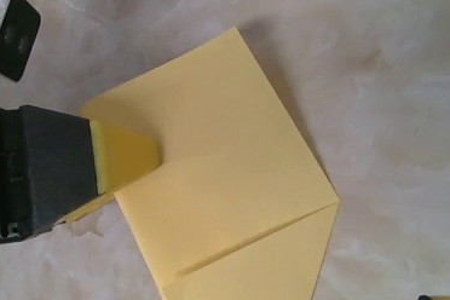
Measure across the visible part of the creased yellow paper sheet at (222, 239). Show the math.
Real size ≈ 9.6 cm
Edge pixels: (151, 272), (331, 189)
Size in pixels = √((331 - 151)² + (272 - 189)²) = 198 px
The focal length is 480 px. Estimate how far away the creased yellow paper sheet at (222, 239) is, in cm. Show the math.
Distance from the camera = focal length × real size / size in pixels = 480 × 9.6 / 198 = 23.3 cm
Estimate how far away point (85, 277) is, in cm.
33.0
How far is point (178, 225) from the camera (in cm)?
23.7
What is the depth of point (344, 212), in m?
0.213
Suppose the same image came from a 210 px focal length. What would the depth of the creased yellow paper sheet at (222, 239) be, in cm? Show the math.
Distance from the camera = focal length × real size / size in pixels = 210 × 9.6 / 198 = 10.2 cm
